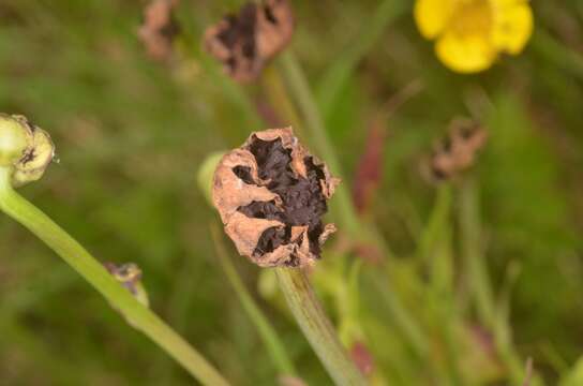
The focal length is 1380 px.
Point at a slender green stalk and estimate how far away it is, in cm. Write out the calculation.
Pixel: (327, 154)
Opposite edges: (282, 54), (385, 255)
Size in pixels = sqrt((385 - 282)**2 + (255 - 54)**2) = 226 px
Real size ~ 2.7 cm
Distance = focal length * real size / size in pixels = 1380 * 2.7 / 226 = 16.5 cm
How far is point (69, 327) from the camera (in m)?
0.239
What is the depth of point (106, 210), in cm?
23.3
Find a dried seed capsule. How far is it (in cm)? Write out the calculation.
Pixel: (274, 199)
Opposite edges: (254, 133), (294, 266)
Size in pixels = sqrt((294 - 254)**2 + (266 - 133)**2) = 139 px
Real size ~ 1.2 cm
Distance = focal length * real size / size in pixels = 1380 * 1.2 / 139 = 11.9 cm
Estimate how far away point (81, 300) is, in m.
0.241
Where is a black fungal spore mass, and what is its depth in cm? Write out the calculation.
Pixel: (289, 193)
Opposite edges: (267, 140), (314, 254)
Size in pixels = sqrt((314 - 267)**2 + (254 - 140)**2) = 123 px
Real size ~ 1.0 cm
Distance = focal length * real size / size in pixels = 1380 * 1.0 / 123 = 11.2 cm
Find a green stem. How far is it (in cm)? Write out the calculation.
Pixel: (254, 311)
Opposite edges: (211, 226), (290, 374)
Size in pixels = sqrt((290 - 211)**2 + (374 - 226)**2) = 168 px
Real size ~ 1.8 cm
Distance = focal length * real size / size in pixels = 1380 * 1.8 / 168 = 14.8 cm
